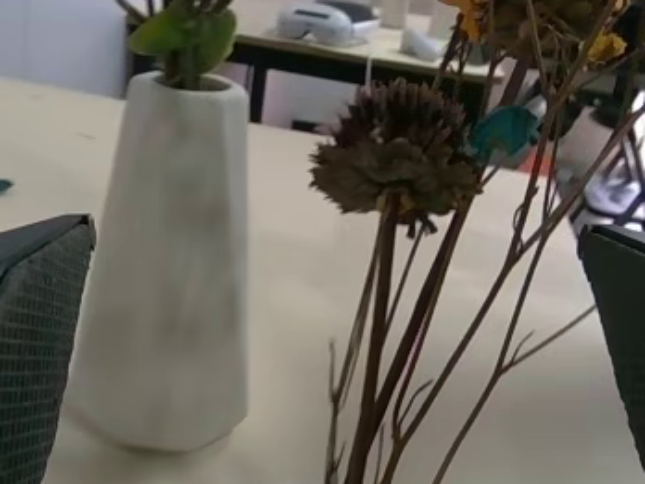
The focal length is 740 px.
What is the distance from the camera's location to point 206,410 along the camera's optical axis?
0.964ft

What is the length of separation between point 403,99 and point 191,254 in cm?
12.4

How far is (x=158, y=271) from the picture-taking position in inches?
10.83

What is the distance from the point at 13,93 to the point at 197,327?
58.7cm

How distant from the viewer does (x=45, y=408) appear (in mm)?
84

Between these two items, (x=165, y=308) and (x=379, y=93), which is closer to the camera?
(x=379, y=93)

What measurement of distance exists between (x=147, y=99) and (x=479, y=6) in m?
0.13

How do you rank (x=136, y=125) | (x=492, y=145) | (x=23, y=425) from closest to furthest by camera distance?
(x=23, y=425) < (x=492, y=145) < (x=136, y=125)

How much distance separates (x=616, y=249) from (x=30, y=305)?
73 mm

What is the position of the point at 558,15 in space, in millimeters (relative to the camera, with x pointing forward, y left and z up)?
(168, -55, 53)

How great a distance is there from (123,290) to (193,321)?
0.03 m

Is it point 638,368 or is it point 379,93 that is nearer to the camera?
point 638,368

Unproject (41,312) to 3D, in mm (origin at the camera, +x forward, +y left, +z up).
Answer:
(82, 32, -8)

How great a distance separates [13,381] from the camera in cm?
7.4

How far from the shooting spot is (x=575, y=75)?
169 mm

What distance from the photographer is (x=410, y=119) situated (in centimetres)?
17.6

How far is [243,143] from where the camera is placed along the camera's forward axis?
0.884ft

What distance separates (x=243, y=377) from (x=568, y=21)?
7.77 inches

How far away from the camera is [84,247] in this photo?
0.10m

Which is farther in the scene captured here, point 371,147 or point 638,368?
point 371,147

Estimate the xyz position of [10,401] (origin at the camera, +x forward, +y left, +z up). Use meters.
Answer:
(0.073, 0.032, -0.016)

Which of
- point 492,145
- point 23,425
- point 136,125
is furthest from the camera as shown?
point 136,125

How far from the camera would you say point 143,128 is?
261 millimetres
